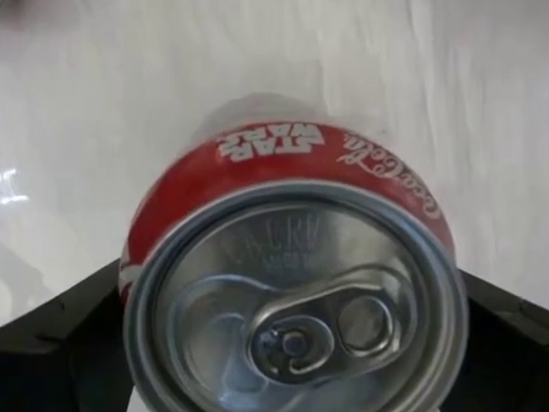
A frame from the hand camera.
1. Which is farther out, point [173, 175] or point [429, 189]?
point [429, 189]
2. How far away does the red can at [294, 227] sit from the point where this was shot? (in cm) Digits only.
7.1
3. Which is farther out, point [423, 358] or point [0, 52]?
point [0, 52]
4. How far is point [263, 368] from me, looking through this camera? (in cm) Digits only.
7.7
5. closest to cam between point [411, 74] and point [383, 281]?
point [383, 281]
